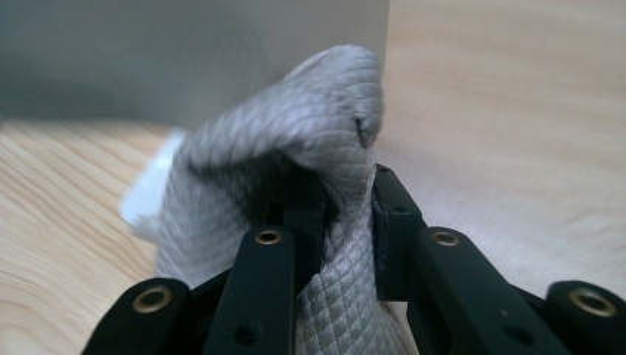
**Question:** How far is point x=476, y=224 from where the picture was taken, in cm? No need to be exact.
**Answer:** 14

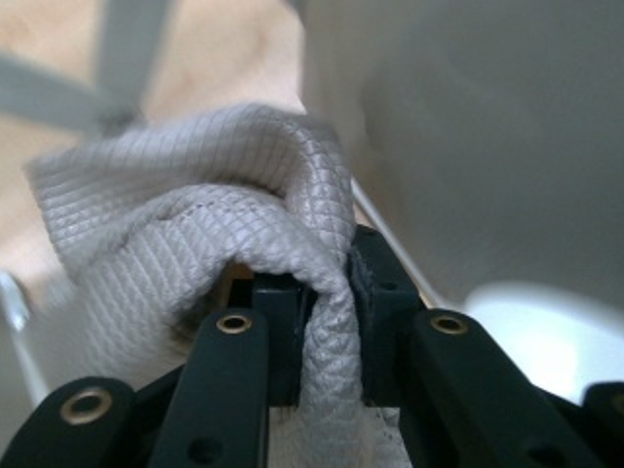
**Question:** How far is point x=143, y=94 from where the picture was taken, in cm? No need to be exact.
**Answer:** 15

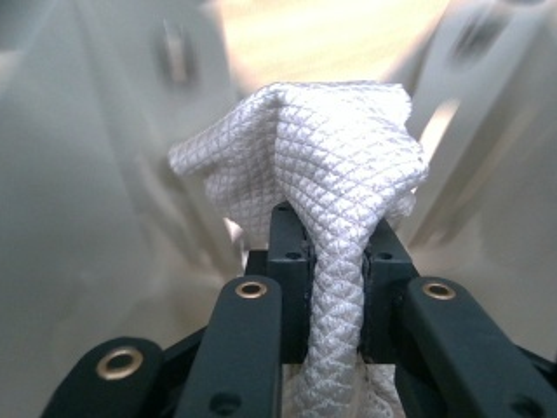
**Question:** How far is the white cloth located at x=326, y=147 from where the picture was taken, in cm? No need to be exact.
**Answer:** 9

